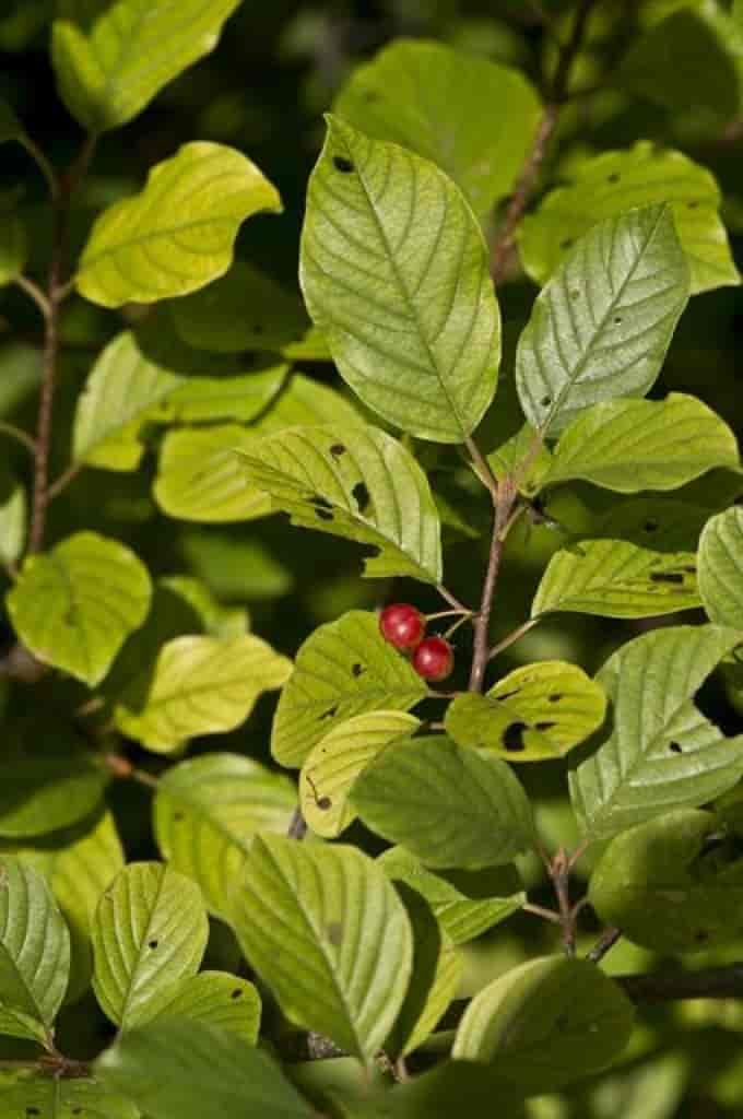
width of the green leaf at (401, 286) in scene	3 cm.
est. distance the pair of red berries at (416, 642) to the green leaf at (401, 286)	6 cm.
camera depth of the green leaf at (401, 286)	47 cm.
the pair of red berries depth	47 cm.
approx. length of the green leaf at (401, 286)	6 cm.
